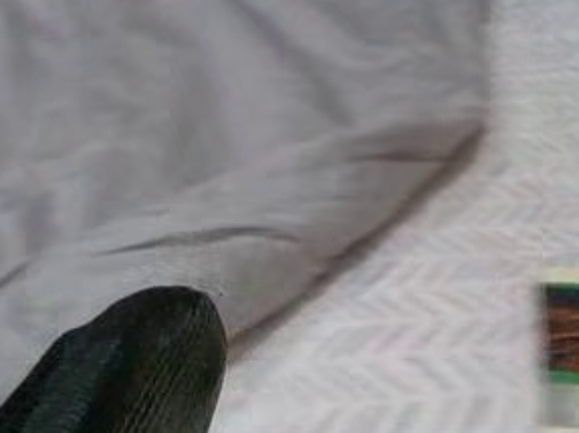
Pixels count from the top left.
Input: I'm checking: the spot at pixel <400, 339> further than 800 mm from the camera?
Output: No
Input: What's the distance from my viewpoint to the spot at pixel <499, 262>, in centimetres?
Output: Around 55.3 cm
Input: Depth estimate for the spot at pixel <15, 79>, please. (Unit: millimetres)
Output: Around 870 mm
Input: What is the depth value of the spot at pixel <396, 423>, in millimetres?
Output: Around 445 mm
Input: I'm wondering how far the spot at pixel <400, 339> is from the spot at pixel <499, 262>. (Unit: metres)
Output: Around 0.101 m
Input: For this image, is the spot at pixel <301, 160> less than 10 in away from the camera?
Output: No
